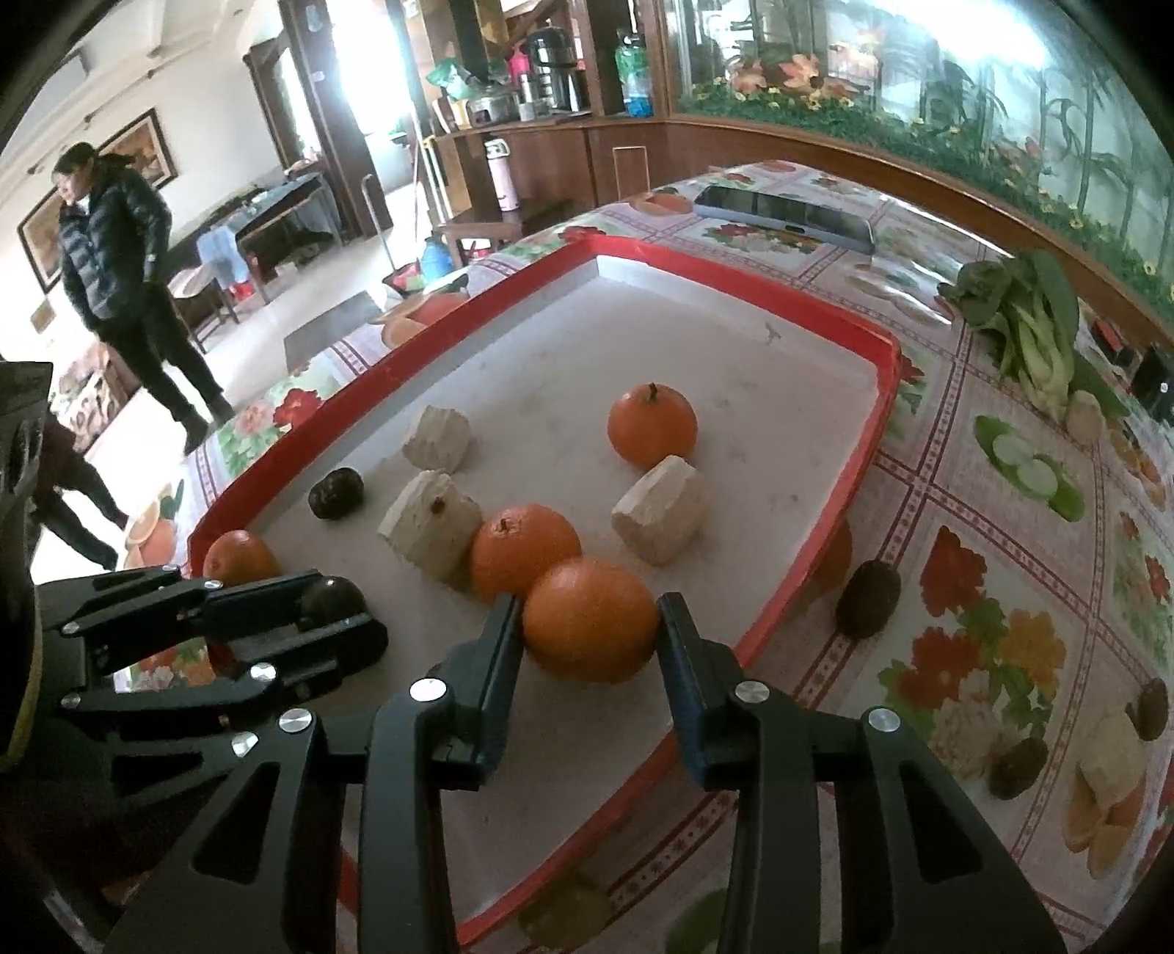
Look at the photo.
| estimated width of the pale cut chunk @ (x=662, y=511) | 1.3 in |
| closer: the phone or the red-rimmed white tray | the red-rimmed white tray |
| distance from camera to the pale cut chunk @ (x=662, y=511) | 5.4 in |
